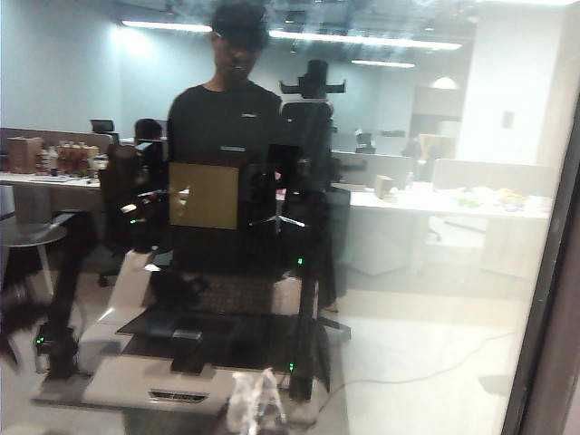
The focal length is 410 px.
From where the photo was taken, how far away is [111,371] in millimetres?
1095

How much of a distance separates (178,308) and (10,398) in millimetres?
504

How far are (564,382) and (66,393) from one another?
108.7cm

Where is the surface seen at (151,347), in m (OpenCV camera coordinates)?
(-0.414, 0.379, 1.193)

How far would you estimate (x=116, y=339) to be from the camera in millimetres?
1229

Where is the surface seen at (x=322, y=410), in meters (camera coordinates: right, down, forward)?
(0.066, 0.478, 1.016)

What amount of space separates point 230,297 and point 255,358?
0.972 feet

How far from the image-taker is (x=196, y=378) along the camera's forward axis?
1.089 m

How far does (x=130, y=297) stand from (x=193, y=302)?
0.712ft

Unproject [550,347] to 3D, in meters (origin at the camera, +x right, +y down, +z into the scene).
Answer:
(0.196, 0.101, 0.318)

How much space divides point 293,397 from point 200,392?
0.763 feet

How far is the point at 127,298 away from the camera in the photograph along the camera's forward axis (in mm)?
1406

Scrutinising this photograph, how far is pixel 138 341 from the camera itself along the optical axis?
1208mm

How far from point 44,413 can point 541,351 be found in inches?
42.07

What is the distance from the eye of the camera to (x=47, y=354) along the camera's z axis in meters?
1.018

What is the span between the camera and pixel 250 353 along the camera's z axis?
3.820 feet

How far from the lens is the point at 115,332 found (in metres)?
1.253

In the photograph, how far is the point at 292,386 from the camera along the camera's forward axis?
1068mm
